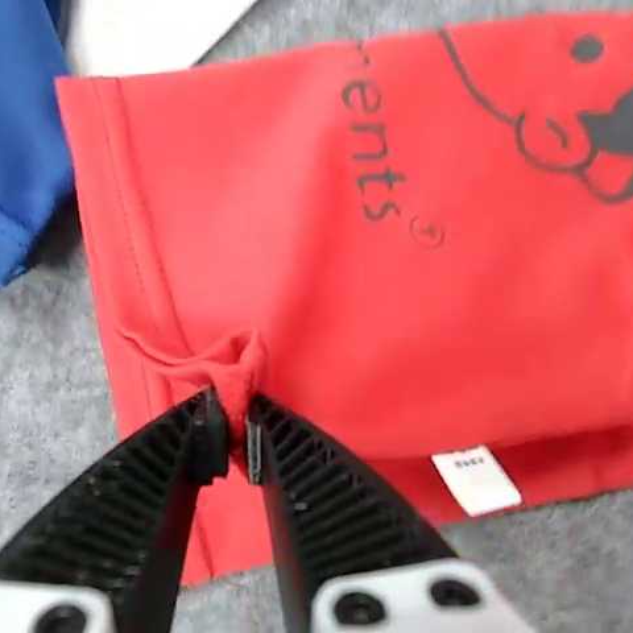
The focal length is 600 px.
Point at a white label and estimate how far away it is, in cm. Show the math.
Location: (476, 482)
Edge pixels: (452, 495), (499, 465)
Size in pixels = √((499 − 452)² + (495 − 465)²) = 56 px
Physical size ≈ 1.6 cm
Distance from the camera = focal length × physical size ÷ size in pixels = 600 × 1.6 ÷ 56 = 17.1 cm
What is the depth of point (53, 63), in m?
0.178
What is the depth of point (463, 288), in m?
0.165
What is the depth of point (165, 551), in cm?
9.2
